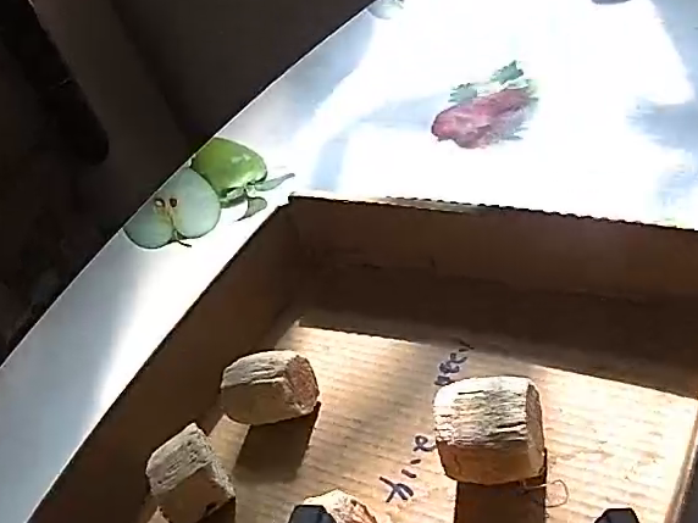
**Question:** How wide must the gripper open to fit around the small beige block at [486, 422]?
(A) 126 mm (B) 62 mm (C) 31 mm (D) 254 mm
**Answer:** C

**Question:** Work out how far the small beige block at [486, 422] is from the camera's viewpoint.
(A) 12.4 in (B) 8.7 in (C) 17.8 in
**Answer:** B

